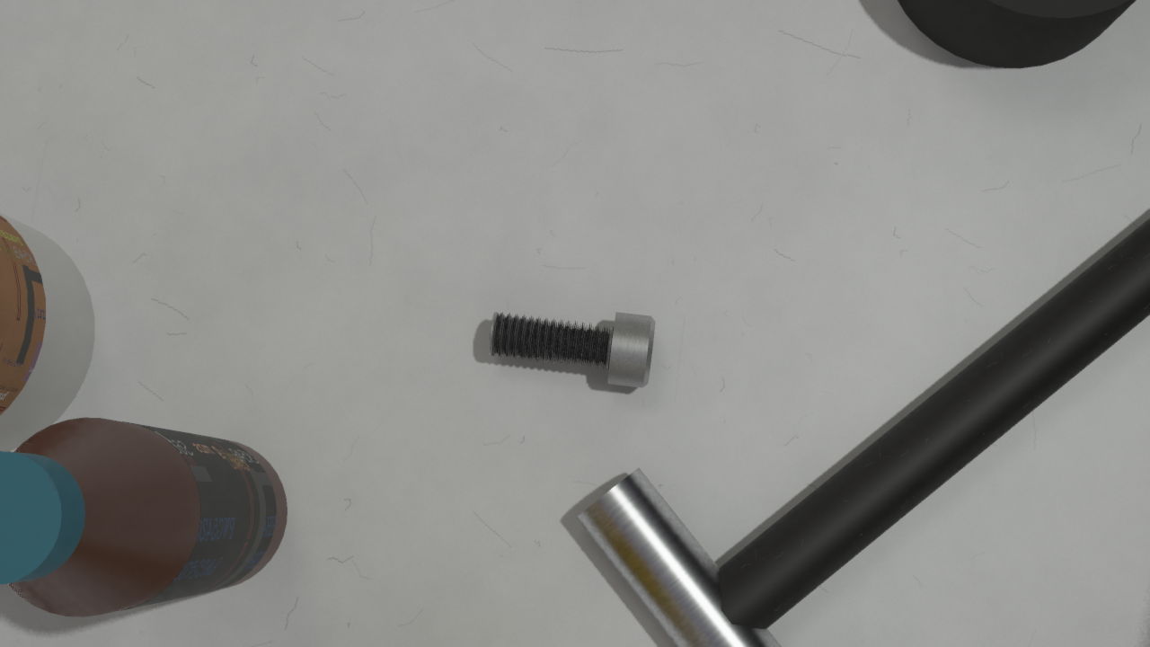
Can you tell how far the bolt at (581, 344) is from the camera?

43.1cm.

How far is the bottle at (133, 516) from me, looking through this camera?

31.9cm.

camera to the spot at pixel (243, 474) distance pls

40.2cm.

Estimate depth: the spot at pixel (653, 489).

42.5cm.

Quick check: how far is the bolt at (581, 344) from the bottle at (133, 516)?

16.4cm.

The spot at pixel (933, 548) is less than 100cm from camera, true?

Yes.

